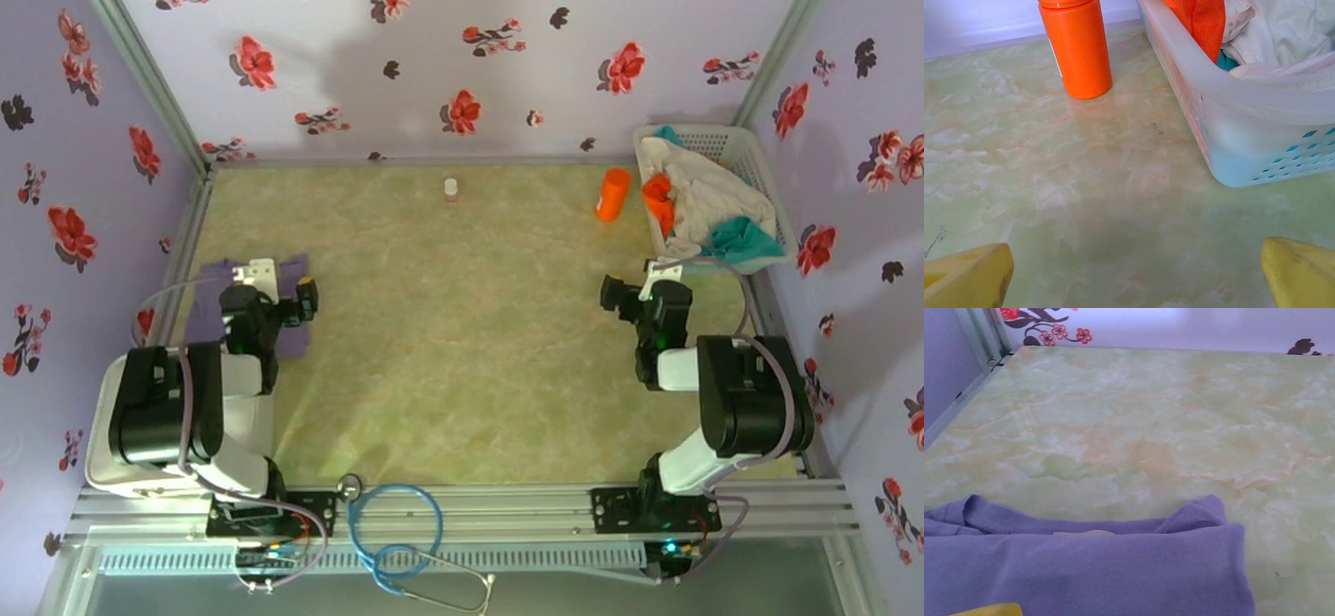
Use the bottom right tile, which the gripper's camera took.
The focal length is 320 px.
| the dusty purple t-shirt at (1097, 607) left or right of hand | left |
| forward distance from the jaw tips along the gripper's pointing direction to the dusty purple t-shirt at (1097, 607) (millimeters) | 24 |
